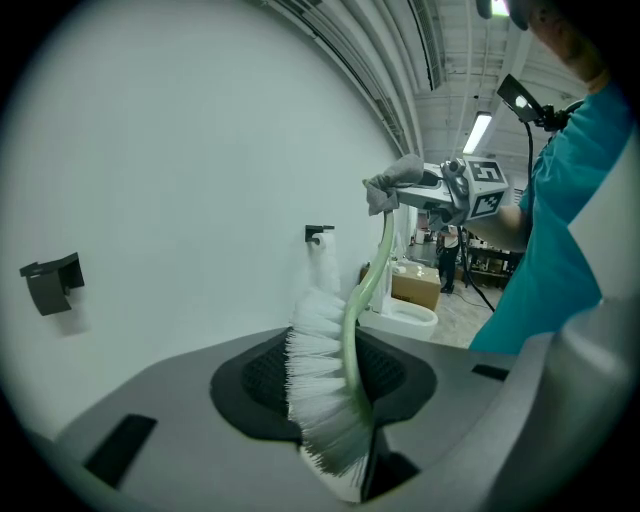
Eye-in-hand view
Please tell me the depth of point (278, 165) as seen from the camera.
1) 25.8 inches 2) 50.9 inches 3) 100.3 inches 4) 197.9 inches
1) 25.8 inches
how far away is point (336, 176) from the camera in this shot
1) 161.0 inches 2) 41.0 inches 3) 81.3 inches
2) 41.0 inches
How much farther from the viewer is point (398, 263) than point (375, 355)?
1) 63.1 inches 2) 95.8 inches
1) 63.1 inches
